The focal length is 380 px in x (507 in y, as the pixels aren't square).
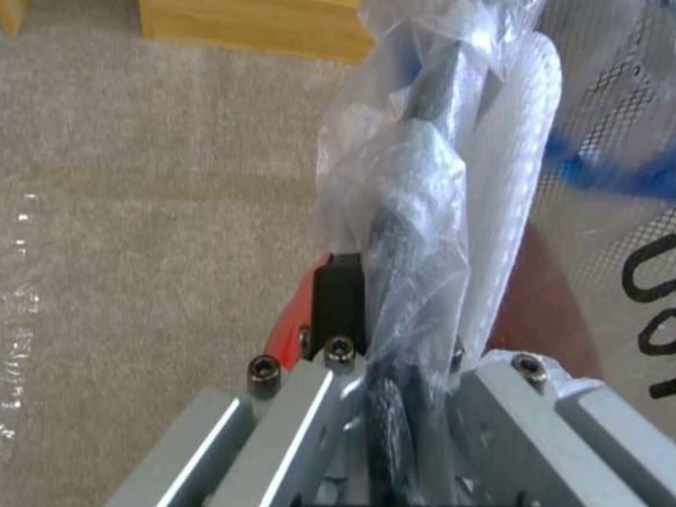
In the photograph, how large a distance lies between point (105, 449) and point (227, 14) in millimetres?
520

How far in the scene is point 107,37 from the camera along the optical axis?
1.994ft

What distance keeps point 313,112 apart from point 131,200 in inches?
12.07

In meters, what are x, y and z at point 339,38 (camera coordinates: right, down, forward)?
(0.003, -0.298, 0.700)

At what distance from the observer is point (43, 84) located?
21.15 inches

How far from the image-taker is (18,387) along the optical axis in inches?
14.55

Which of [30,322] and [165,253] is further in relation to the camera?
[165,253]

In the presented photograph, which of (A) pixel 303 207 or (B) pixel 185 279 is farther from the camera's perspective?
(A) pixel 303 207

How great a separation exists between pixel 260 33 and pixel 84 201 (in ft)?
1.170

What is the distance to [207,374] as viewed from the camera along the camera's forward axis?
42.2cm

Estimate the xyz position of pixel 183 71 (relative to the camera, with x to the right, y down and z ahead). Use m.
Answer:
(-0.253, -0.224, 0.618)

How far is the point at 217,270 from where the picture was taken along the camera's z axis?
480mm

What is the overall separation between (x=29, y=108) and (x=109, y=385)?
0.339m

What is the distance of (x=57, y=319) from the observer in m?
0.406

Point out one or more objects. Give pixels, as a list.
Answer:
- crinkled clear plastic bag (419, 158)

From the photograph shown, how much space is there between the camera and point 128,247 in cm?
46.4

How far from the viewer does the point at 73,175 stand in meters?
0.487

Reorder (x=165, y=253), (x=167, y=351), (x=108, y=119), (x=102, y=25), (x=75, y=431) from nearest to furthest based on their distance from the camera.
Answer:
(x=75, y=431) < (x=167, y=351) < (x=165, y=253) < (x=108, y=119) < (x=102, y=25)
